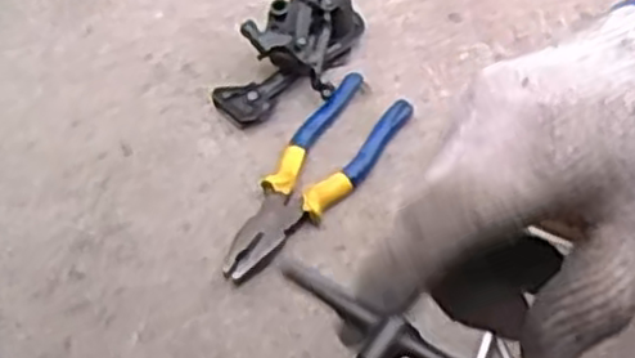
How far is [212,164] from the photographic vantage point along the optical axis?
0.71 meters

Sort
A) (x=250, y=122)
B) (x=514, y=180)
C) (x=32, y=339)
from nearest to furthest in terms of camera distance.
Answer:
(x=514, y=180), (x=32, y=339), (x=250, y=122)

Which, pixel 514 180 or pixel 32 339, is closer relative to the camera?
pixel 514 180

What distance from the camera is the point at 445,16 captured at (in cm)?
78.1

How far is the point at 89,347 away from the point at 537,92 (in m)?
0.41

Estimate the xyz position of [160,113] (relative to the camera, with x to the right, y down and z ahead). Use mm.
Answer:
(-127, -52, 734)

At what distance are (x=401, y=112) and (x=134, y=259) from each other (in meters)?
0.23

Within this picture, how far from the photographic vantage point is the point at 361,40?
0.76 meters

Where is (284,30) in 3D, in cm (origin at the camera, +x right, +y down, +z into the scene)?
(-2.6, -11.4, 70.9)

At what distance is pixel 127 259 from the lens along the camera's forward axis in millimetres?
663

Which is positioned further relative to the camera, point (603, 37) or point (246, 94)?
point (246, 94)

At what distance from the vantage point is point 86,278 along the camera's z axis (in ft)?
2.14

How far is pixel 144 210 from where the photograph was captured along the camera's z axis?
683 mm

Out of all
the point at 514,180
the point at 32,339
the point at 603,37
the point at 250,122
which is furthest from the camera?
the point at 250,122

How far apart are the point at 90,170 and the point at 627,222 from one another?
472mm

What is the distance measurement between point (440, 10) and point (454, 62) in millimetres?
53

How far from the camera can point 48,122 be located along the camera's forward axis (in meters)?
0.73

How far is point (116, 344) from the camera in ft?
2.08

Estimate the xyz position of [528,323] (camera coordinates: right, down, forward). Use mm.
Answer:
(74, 51, 332)

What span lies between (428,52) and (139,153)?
0.819 ft

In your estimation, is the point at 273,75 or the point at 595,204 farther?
the point at 273,75

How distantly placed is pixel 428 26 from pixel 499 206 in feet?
1.59

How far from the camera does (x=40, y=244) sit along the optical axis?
663mm
